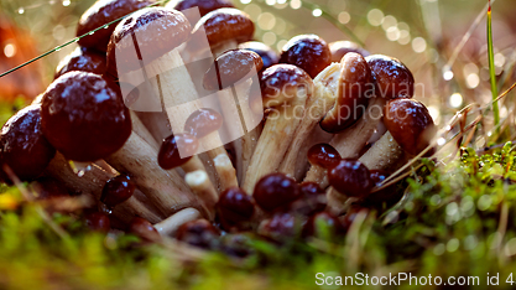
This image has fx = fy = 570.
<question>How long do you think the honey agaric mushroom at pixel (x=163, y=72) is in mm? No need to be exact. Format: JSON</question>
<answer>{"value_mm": 70}</answer>
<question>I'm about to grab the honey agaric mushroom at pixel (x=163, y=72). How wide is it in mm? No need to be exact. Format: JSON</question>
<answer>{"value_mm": 27}</answer>
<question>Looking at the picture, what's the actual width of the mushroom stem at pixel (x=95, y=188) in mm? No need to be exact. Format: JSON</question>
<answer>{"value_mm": 10}</answer>
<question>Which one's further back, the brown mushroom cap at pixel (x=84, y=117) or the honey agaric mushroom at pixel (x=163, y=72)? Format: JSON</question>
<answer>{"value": "honey agaric mushroom"}</answer>
